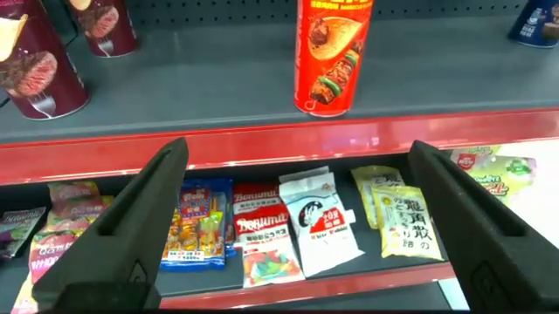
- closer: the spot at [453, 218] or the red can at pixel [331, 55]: the spot at [453, 218]
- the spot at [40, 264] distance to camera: 697 mm
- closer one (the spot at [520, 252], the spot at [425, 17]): the spot at [520, 252]
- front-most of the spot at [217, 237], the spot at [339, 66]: the spot at [339, 66]
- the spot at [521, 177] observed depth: 585 mm
